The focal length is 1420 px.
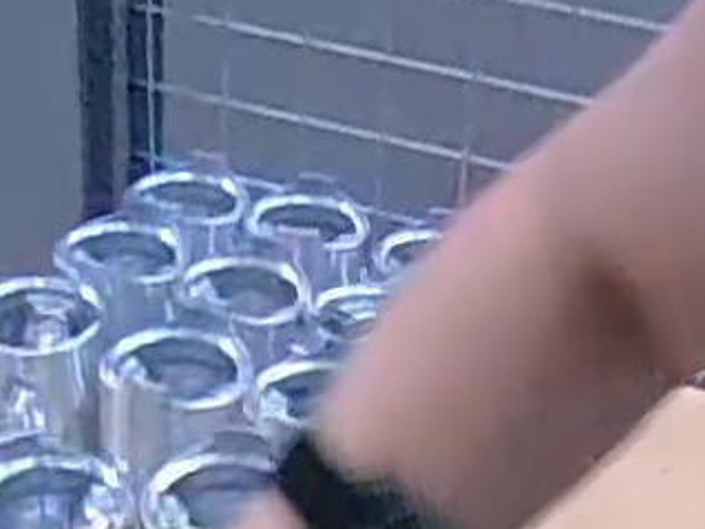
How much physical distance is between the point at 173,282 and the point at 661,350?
1.715 feet

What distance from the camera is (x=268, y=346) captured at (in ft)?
2.805

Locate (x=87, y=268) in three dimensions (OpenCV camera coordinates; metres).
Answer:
(-0.168, 0.003, 0.895)

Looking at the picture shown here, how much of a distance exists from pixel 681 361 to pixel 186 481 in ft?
1.246

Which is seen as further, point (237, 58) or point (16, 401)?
point (237, 58)

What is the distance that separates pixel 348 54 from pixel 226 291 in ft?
0.636

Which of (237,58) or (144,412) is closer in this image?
(144,412)

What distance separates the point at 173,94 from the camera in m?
1.038

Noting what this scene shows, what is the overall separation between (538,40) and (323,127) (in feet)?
0.522

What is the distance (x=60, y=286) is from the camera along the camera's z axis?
2.870ft

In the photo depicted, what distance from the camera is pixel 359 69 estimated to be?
979 millimetres

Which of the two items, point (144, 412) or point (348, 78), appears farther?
point (348, 78)

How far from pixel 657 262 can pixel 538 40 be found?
1.925 ft

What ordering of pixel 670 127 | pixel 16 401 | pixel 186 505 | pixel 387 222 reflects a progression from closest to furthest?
pixel 670 127, pixel 186 505, pixel 16 401, pixel 387 222

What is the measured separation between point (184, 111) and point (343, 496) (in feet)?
2.260

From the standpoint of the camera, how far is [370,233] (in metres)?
0.950

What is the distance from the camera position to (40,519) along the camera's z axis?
0.713 metres

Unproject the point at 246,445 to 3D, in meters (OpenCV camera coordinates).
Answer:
(-0.055, 0.094, 0.734)

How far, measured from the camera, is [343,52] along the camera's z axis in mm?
972

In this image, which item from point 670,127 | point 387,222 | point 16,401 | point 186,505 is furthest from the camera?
point 387,222

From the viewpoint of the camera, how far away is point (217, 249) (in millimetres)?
928

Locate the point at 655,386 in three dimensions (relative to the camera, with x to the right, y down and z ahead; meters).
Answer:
(0.087, 0.035, 0.406)

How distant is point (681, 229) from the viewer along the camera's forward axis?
1.297ft
